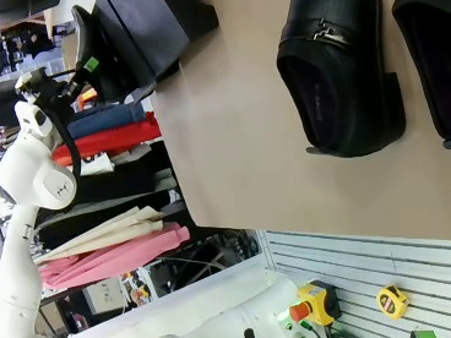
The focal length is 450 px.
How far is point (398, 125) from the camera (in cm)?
44.0
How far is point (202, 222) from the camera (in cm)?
111.6
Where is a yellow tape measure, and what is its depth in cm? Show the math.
Position in the image: (394, 301)
Opposite edges: (379, 291), (405, 312)
Size in pixels = √((405 − 379)² + (312 − 291)²) = 33 px
True size ≈ 6.1 cm
Depth = focal length × true size ÷ size in pixels = 450 × 6.1 ÷ 33 = 83.2 cm
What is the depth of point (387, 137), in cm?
44.0
